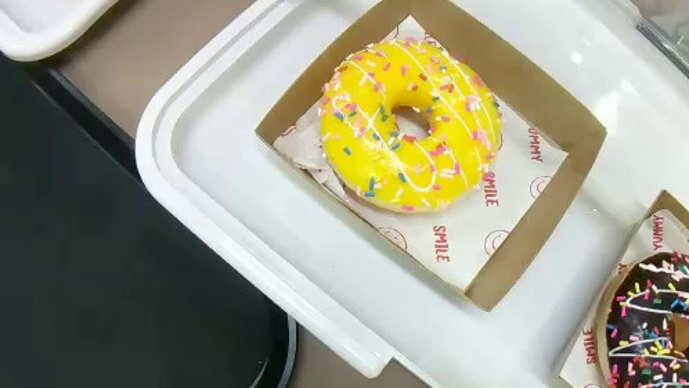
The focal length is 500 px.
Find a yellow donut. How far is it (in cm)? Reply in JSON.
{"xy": [401, 171], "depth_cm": 23.1}
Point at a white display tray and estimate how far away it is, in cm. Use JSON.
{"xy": [208, 166], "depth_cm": 24.6}
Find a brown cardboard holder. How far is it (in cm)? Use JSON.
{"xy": [512, 76], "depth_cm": 26.4}
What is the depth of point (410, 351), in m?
0.25
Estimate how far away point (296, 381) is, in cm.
24.5
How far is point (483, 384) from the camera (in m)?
0.25
